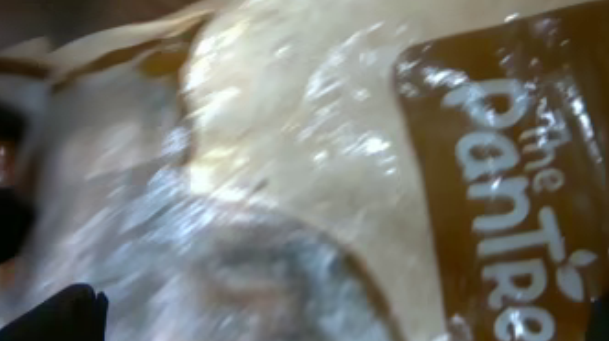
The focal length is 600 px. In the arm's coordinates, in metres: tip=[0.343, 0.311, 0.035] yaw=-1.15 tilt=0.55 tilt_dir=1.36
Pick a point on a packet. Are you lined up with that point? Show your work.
Packet: pixel (446, 134)
Spot straight below the gripper: (407, 276)
Offset right in the image ≈ 0.006 m
Offset up in the image ≈ 0.027 m
Image right, in the arm's axes = (cos(yaw), sin(yaw)) = (cos(-1.15), sin(-1.15)) = (0.408, -0.913)
Image up, in the arm's axes = (-sin(yaw), cos(yaw)) = (0.913, 0.408)
Move = offset right * image right + offset up * image up = 0.006 * (0.408, -0.913) + 0.027 * (0.913, 0.408) = (0.027, 0.006) m
New position = tip + move = (0.343, 0.311) + (0.027, 0.006) = (0.370, 0.317) m
Length of the move = sqrt(0.027^2 + 0.006^2) = 0.028 m
Lined up (within 0.02 m)? 0.028 >= 0.02, so no
